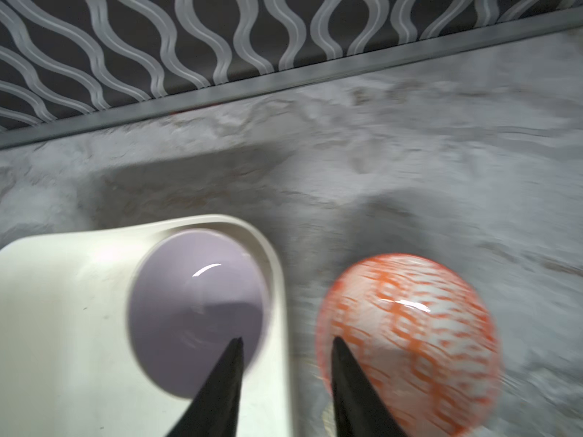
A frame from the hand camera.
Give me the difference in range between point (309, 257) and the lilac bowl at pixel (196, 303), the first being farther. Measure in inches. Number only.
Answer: 1.3
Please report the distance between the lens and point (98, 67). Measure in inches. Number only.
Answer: 10.3
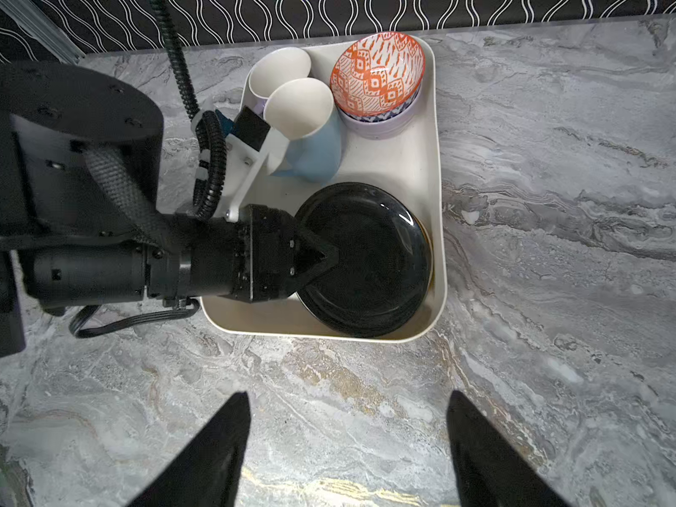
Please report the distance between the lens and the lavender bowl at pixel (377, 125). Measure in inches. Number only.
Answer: 13.5
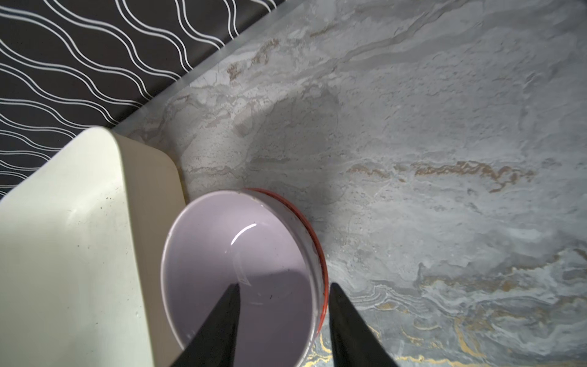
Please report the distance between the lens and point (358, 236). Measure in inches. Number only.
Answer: 7.1
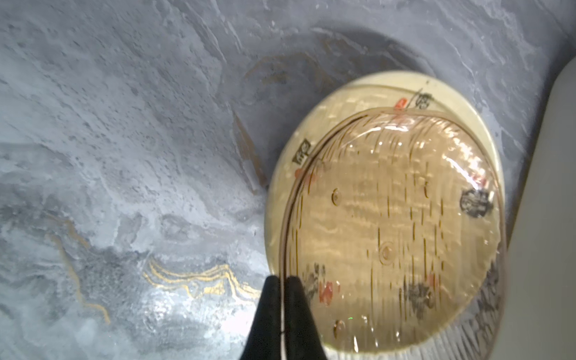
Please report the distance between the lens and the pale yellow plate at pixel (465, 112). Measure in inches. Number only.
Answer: 5.4
